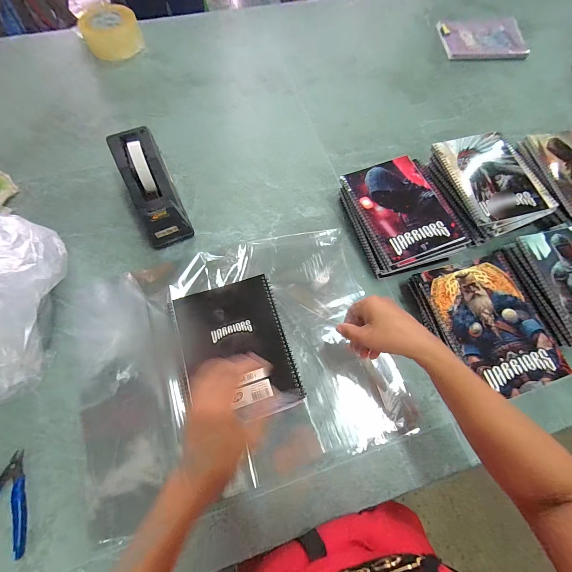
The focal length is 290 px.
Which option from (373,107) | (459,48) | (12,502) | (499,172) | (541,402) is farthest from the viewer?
(459,48)

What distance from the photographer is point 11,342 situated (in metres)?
0.340

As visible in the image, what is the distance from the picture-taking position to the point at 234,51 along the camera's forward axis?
79.5 centimetres

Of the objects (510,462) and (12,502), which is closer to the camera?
(510,462)

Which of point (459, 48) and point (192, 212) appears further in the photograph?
point (459, 48)

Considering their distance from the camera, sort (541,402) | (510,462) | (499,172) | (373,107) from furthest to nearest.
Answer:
(373,107)
(499,172)
(541,402)
(510,462)

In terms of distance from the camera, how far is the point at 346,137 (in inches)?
26.15

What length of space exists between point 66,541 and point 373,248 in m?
0.618

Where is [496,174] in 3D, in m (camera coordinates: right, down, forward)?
(0.405, -0.213, 0.551)

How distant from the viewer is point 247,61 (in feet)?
2.581

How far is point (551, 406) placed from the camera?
44.0cm

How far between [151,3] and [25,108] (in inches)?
45.42

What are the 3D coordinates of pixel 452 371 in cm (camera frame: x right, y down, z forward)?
(16.9, 8.8, 28.7)

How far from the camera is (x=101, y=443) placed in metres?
0.417

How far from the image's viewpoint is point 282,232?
566 mm

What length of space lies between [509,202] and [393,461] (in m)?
0.502

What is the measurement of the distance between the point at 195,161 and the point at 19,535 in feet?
2.199

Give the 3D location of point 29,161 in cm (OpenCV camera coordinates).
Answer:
(-54.9, -26.5, 63.2)

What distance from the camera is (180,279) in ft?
1.715

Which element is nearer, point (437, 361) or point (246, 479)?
point (437, 361)

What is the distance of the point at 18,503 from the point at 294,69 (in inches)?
40.51

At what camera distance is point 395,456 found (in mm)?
423

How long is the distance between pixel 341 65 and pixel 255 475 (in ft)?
3.164
